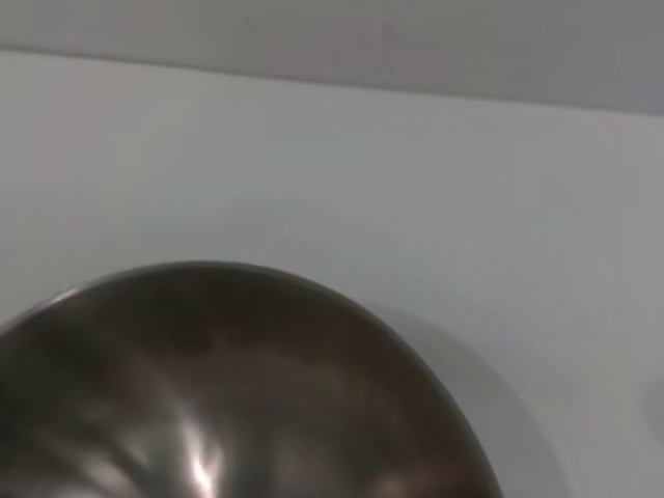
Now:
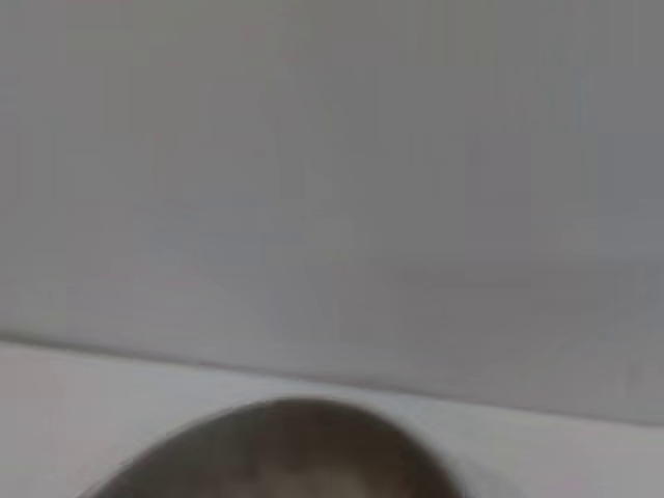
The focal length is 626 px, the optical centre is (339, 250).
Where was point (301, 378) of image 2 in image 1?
[95, 60]
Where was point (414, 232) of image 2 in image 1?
out of view
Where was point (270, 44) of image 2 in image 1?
out of view
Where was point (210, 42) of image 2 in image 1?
out of view
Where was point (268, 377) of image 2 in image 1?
[61, 60]
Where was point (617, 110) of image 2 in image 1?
out of view
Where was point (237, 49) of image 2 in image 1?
out of view
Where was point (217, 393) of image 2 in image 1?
[7, 75]
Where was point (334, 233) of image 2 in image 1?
out of view
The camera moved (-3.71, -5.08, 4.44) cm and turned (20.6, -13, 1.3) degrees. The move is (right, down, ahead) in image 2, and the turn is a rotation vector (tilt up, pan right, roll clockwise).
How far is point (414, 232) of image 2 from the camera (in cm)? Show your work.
In image 1: out of view, so can't triangulate
Depth ≈ 31.2 cm
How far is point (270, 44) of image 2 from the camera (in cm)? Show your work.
In image 1: out of view, so can't triangulate
Depth ≈ 27.5 cm
